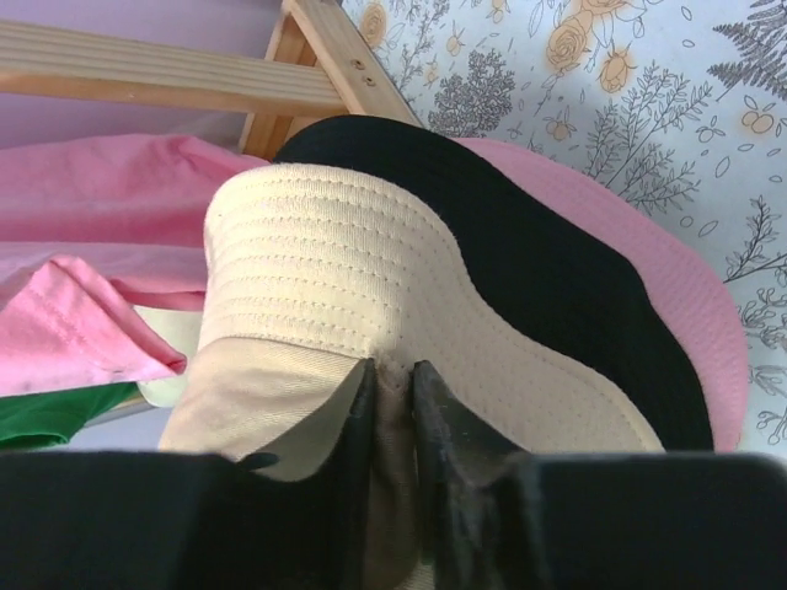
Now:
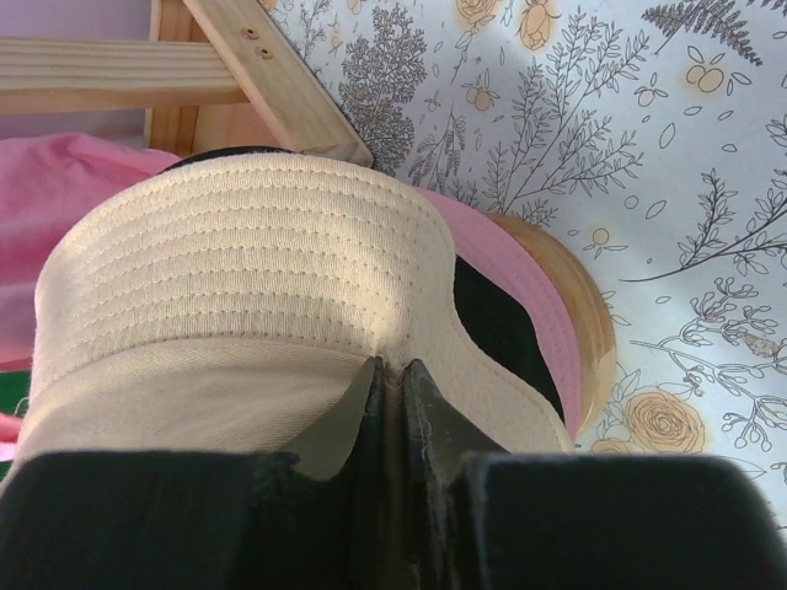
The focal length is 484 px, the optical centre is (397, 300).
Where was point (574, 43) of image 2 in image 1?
[647, 89]
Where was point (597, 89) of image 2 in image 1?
[663, 126]
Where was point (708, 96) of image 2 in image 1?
[760, 136]
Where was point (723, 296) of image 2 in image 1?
[764, 305]
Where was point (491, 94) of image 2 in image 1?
[569, 126]
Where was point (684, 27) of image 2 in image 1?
[742, 81]
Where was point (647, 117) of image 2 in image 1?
[706, 151]
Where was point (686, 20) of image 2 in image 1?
[744, 75]
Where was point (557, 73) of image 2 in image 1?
[630, 112]
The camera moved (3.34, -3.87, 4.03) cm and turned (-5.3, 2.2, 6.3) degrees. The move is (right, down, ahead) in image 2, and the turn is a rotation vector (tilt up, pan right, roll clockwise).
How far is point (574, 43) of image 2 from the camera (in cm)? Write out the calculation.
Match in image 1: (647, 89)
Lens distortion: small
Without the rotation = (647, 89) rotated by (5.3, -2.2, -6.3) degrees = (608, 11)
Shift in x = 608 − 574 = 34 px
Pixels from centre = 608 − 397 = 211 px
Depth = (focal length × move right − pixels from centre × move ahead) / shift = (484 × 3.34 − 211 × 4.03) / 34 = (1616.56 − 850.33) / 34 = 766.23 / 34 = 22.5 cm
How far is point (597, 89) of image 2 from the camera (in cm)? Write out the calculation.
Match in image 1: (663, 126)
Lens distortion: small
Without the rotation = (663, 126) rotated by (5.3, -2.2, -6.3) degrees = (626, 49)
Shift in y = 49 − 89 = -40 px
Pixels from centre = 49 − 300 = -251 px
Depth = (focal length × move down − pixels from centre × move ahead) / shift = (484 × (-3.87) − (-251) × 4.03) / (-40) = (-1873.08 − (-1011.53)) / (-40) = -861.55 / (-40) = 21.5 cm
